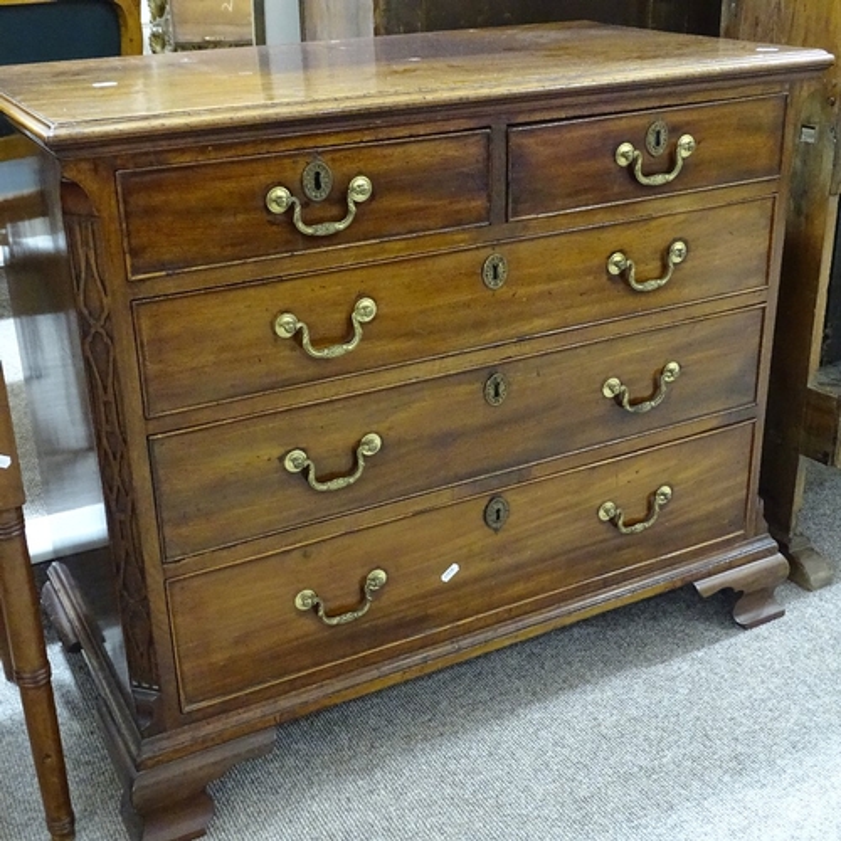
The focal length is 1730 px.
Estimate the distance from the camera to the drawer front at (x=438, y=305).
2.15 metres.

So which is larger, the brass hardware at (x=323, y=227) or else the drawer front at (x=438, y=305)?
The drawer front.

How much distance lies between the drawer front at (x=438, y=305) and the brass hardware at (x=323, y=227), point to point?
0.20 metres.

